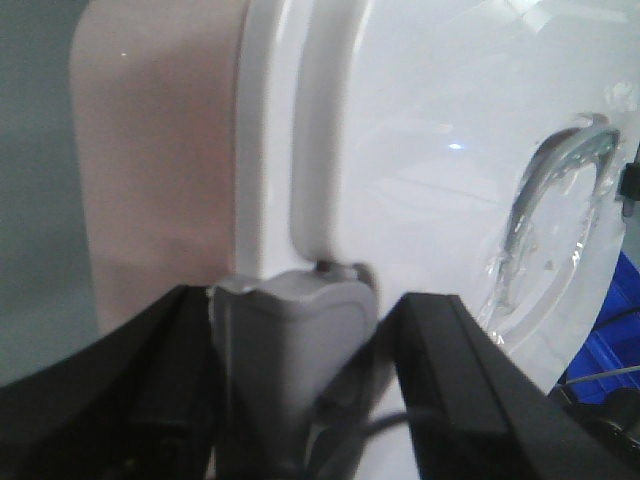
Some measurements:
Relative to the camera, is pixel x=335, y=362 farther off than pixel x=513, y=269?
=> No.
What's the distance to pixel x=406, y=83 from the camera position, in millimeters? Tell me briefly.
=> In this image, the depth of pixel x=406, y=83 is roughly 102 millimetres.
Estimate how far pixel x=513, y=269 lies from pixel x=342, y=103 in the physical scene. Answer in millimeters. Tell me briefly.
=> A straight line from pixel x=342, y=103 to pixel x=513, y=269 would be 147 millimetres long.
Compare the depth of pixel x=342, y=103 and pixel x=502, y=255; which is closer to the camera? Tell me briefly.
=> Weighing pixel x=342, y=103 against pixel x=502, y=255 for camera distance, the nearer is pixel x=342, y=103.
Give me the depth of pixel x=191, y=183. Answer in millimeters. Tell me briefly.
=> Looking through the camera, pixel x=191, y=183 is about 100 millimetres away.
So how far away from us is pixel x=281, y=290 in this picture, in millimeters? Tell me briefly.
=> From the lens, pixel x=281, y=290 is about 89 millimetres away.
